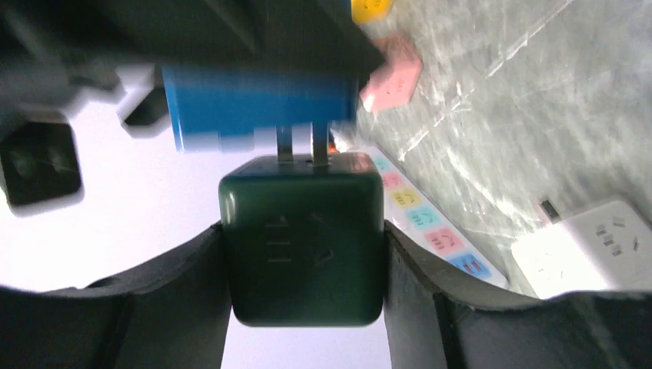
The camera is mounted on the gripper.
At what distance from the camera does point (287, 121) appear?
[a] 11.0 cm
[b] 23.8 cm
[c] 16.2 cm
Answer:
a
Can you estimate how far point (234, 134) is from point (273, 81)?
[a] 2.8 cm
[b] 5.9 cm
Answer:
a
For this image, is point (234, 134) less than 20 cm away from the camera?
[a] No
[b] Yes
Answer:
b
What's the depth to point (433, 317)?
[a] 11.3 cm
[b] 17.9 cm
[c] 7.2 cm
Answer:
c
